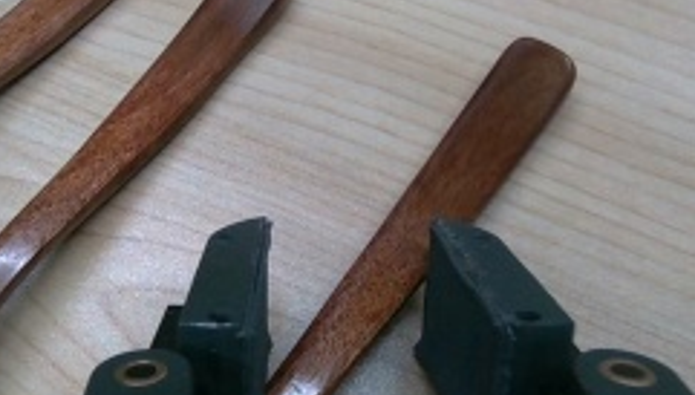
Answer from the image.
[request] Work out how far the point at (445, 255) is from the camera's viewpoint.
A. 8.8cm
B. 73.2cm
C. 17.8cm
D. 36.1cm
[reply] A
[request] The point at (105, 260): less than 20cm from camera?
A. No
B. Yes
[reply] B
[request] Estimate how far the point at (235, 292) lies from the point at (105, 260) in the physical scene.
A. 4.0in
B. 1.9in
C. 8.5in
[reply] B
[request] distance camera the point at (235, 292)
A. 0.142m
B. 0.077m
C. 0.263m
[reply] B
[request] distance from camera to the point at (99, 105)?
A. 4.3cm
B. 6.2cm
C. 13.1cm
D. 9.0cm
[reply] C
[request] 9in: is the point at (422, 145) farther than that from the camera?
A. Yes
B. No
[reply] B
